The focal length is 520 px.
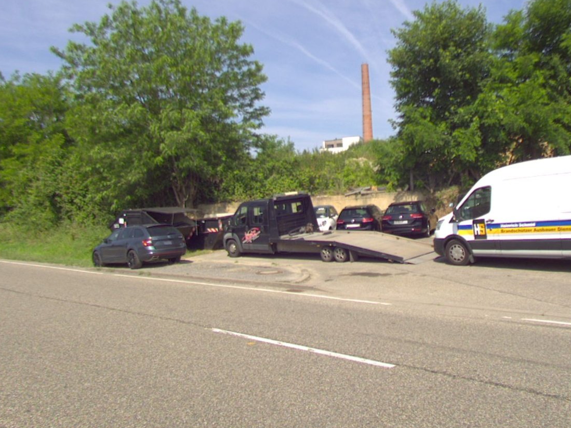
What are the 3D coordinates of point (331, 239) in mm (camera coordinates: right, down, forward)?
(1546, 826, 17012)

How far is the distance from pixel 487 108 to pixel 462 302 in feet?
48.5

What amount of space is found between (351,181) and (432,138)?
5.88 metres

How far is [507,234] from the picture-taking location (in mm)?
11669

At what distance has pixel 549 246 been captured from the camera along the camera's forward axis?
35.6 feet

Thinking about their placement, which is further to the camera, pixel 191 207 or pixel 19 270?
pixel 191 207

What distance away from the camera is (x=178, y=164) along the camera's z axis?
24.1m

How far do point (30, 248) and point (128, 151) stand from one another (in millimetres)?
10197

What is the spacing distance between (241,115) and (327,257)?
45.5 feet

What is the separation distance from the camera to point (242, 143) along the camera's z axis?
93.0ft

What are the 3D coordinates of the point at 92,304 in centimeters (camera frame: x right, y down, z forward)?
(-374, 172, 1035)

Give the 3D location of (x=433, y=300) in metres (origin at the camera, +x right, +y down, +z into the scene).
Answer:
(2.77, 1.57, 9.50)

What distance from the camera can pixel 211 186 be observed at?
92.3ft

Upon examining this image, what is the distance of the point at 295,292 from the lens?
11325mm

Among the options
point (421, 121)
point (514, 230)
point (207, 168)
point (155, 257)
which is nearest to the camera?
point (514, 230)

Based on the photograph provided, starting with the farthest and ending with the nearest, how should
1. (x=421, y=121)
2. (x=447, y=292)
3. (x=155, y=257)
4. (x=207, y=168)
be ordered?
(x=207, y=168) > (x=421, y=121) > (x=155, y=257) > (x=447, y=292)

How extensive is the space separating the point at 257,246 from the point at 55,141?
2549 cm

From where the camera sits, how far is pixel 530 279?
10.3 metres

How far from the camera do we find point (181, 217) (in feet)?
76.9

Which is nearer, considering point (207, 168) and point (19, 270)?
point (19, 270)

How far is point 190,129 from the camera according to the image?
75.4 feet

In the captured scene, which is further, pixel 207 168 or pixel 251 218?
pixel 207 168

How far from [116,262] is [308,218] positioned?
7058mm
